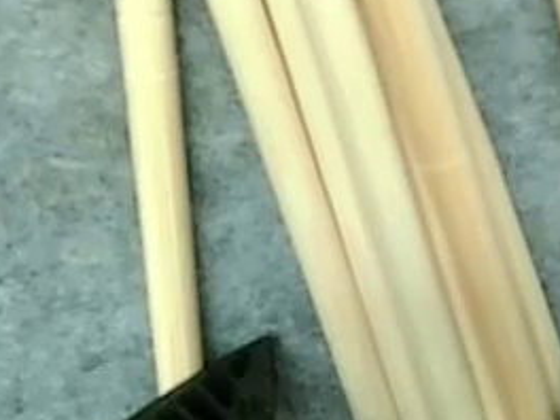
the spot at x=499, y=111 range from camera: 0.097m
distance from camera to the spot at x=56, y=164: 0.101m
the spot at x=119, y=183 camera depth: 0.102m
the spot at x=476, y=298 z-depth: 0.105m
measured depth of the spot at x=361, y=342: 0.108m
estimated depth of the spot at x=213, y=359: 0.113m
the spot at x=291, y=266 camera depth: 0.106m
